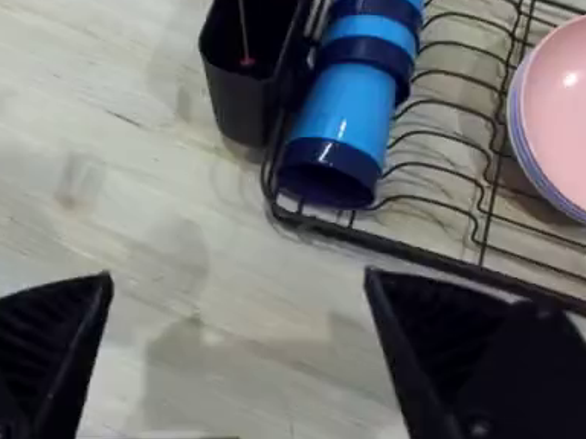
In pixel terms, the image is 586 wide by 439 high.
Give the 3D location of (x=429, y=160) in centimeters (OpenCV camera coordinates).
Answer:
(11.6, -5.0, 49.9)

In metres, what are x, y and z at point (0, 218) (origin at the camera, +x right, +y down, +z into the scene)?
(-0.233, -0.001, 0.423)

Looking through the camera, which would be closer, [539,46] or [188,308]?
[188,308]

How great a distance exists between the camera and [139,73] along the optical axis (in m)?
0.470

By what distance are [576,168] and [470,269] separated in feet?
0.396

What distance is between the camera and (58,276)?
0.422 meters

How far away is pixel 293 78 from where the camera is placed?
0.406 metres

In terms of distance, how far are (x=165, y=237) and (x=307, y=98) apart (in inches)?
6.13

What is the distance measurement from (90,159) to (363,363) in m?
0.277

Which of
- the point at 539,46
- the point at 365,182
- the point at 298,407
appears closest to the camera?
the point at 365,182

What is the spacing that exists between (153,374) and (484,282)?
27.9 centimetres

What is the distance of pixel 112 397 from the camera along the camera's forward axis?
41.0 centimetres

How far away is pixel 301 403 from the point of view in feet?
1.425

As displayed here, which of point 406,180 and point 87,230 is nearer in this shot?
point 87,230

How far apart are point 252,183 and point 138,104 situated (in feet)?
0.388

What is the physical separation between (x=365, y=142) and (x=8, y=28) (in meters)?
0.321

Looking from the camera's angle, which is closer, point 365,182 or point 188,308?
point 365,182

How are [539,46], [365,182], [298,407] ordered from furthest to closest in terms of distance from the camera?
[539,46] > [298,407] > [365,182]

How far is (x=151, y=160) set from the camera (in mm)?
455

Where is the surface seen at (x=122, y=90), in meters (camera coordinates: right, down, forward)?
(-0.145, -0.110, 0.464)

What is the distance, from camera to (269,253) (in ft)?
1.497

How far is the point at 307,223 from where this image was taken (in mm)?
452

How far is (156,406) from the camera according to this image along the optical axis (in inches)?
16.31
